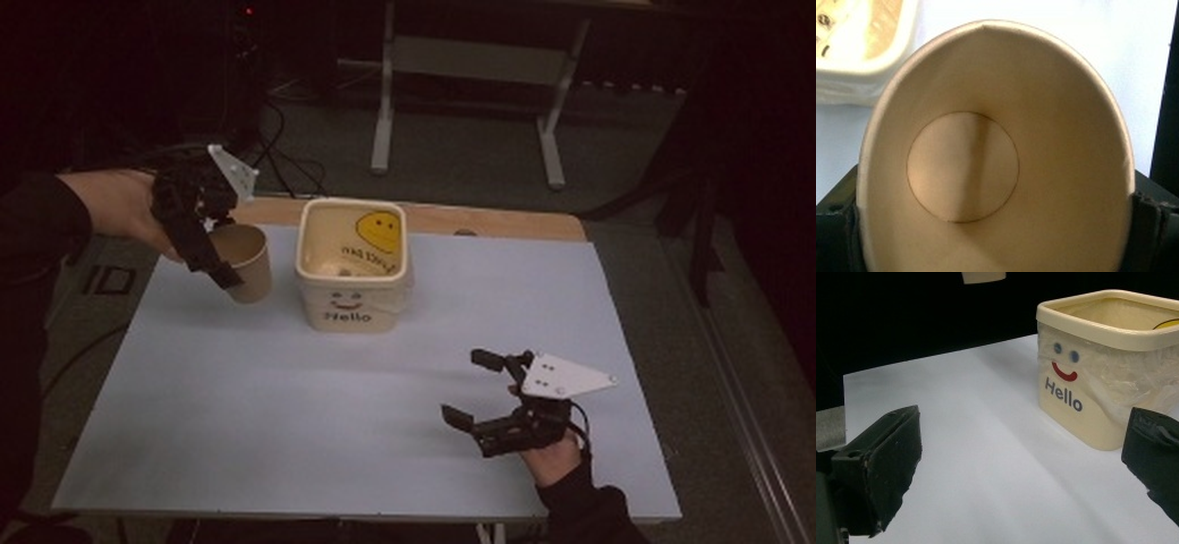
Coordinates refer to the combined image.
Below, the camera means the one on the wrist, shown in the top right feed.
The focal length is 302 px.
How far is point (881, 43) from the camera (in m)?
0.30
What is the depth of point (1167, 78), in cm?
34.3
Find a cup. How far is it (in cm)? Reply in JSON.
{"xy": [994, 181], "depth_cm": 14.1}
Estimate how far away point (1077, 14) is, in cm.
33.1
